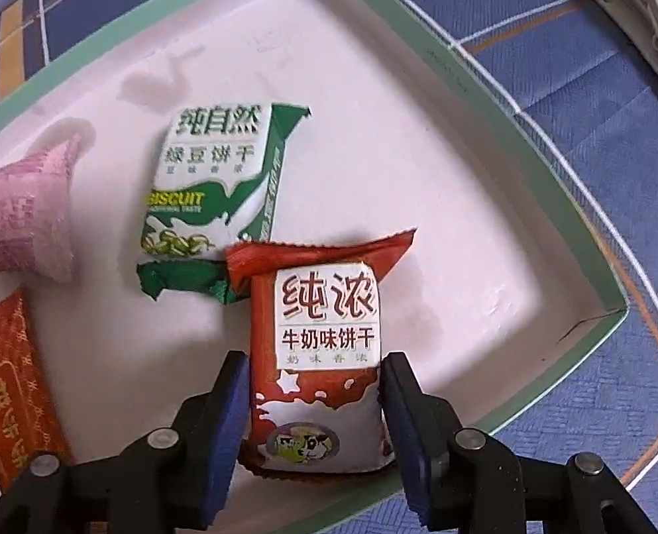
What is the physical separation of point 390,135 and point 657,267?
14.0 centimetres

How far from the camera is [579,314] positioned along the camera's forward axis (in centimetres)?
13.7

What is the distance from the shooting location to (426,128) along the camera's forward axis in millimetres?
161

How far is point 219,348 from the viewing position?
144 mm

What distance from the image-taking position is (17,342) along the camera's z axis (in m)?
0.136

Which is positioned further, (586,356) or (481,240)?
(481,240)

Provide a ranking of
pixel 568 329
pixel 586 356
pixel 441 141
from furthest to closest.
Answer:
pixel 441 141 → pixel 568 329 → pixel 586 356

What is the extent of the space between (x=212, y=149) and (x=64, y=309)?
0.096 m

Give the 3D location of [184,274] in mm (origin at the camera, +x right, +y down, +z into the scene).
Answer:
(-50, 3, 134)

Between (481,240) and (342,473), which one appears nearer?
(342,473)

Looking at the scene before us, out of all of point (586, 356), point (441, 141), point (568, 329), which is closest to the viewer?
point (586, 356)

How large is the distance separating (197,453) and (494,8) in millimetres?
244

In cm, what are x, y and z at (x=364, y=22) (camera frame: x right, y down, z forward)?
(1.8, -11.7, 17.0)

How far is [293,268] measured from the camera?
123 mm

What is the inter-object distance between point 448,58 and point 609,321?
0.115 meters

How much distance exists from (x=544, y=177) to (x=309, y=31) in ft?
0.427

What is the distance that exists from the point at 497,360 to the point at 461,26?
0.537 ft

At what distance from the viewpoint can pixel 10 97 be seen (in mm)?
148

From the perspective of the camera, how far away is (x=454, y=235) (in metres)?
0.150

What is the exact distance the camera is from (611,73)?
0.556ft

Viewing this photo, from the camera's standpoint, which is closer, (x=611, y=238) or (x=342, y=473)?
(x=342, y=473)

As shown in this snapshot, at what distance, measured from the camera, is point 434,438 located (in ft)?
0.268

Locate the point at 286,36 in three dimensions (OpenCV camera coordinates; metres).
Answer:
(-0.020, -0.114, 0.178)
